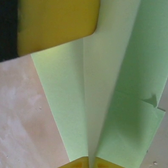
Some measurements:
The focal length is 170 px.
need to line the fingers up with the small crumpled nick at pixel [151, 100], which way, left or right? right
